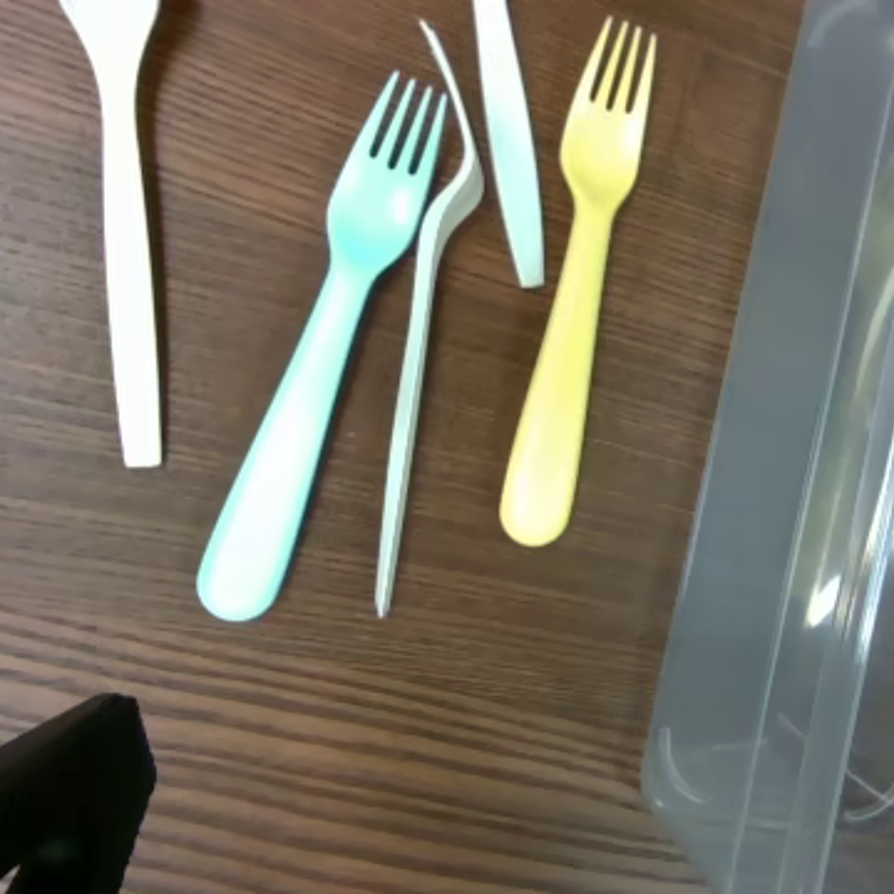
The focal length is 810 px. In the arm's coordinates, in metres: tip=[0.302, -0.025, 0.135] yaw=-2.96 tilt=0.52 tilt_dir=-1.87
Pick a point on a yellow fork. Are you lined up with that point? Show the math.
Yellow fork: pixel (602, 140)
Where the gripper would land: (400, 563)
Gap right in the picture ~ 0.060 m
Gap up in the picture ~ 0.130 m
Picture right, in the arm's axes = (cos(yaw), sin(yaw)) = (cos(-2.96), sin(-2.96)) = (-0.984, -0.181)
Picture up, in the arm's axes = (-sin(yaw), cos(yaw)) = (0.181, -0.984)
Move = gap right * picture right + gap up * picture up = 0.060 * (-0.984, -0.181) + 0.130 * (0.181, -0.984) = (-0.036, -0.139) m
Goal = tip + move = (0.302, -0.025) + (-0.036, -0.139) = (0.266, -0.164) m
Distance to move = sqrt((-0.036)**2 + (-0.139)**2) = 0.144 m
Lined up (within 0.02 m)? 0.144 >= 0.02, so no
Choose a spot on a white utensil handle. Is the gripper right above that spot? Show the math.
White utensil handle: pixel (127, 257)
Where the gripper would land: (400, 563)
Gap right in the picture ~ -0.074 m
Gap up in the picture ~ 0.085 m
Picture right, in the arm's axes = (cos(yaw), sin(yaw)) = (cos(-2.96), sin(-2.96)) = (-0.984, -0.181)
Picture up, in the arm's axes = (-sin(yaw), cos(yaw)) = (0.181, -0.984)
Move = gap right * picture right + gap up * picture up = -0.074 * (-0.984, -0.181) + 0.085 * (0.181, -0.984) = (0.088, -0.070) m
Goal = tip + move = (0.302, -0.025) + (0.088, -0.070) = (0.390, -0.095) m
Distance to move = sqrt(0.088**2 + (-0.070)**2) = 0.112 m
Lined up (within 0.02 m)? 0.112 >= 0.02, so no
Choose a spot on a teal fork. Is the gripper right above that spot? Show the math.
Teal fork: pixel (381, 187)
Where the gripper would land: (400, 563)
Gap right in the picture ~ -0.007 m
Gap up in the picture ~ 0.109 m
Picture right, in the arm's axes = (cos(yaw), sin(yaw)) = (cos(-2.96), sin(-2.96)) = (-0.984, -0.181)
Picture up, in the arm's axes = (-sin(yaw), cos(yaw)) = (0.181, -0.984)
Move = gap right * picture right + gap up * picture up = -0.007 * (-0.984, -0.181) + 0.109 * (0.181, -0.984) = (0.027, -0.106) m
Goal = tip + move = (0.302, -0.025) + (0.027, -0.106) = (0.329, -0.131) m
Distance to move = sqrt(0.027**2 + (-0.106)**2) = 0.109 m
Lined up (within 0.02 m)? 0.109 >= 0.02, so no
